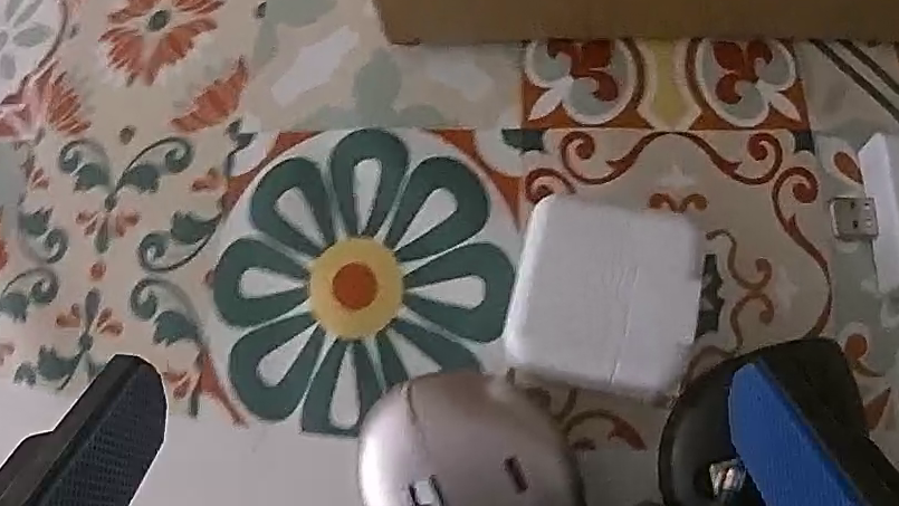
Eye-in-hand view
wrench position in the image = no wrench in view
